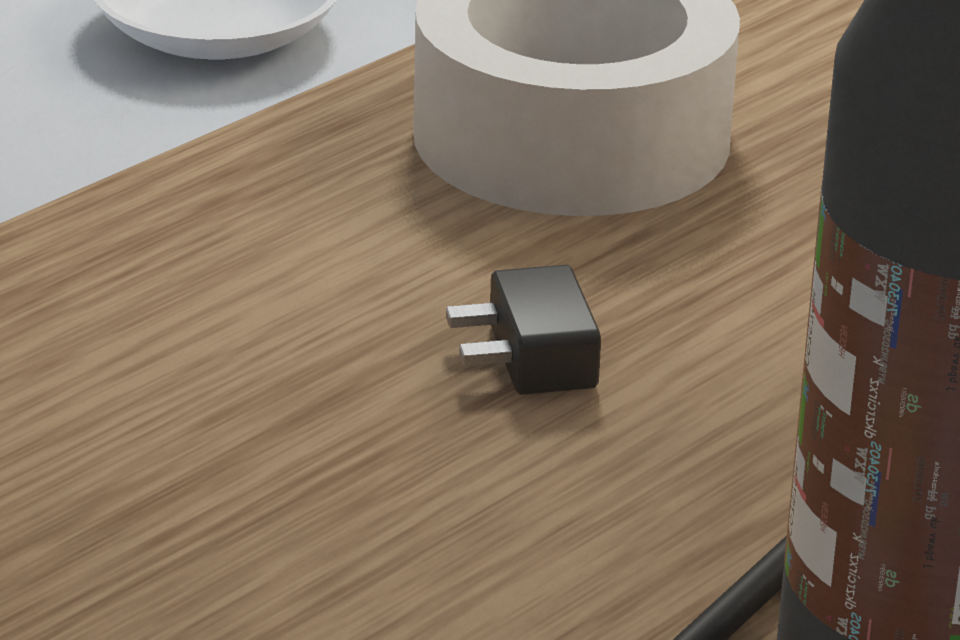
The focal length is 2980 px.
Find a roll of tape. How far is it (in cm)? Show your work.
Location: (575, 111)
Opposite edges: (414, 108), (732, 108)
Size in the image = 732 - 414 = 318 px
Real size ≈ 10.9 cm
Depth = focal length · real size / size in the image = 2980 · 10.9 / 318 = 102.1 cm
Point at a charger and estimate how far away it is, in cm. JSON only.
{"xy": [535, 330], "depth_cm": 90.1}
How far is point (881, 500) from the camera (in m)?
0.721
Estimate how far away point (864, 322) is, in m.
0.702
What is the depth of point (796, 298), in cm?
96.2
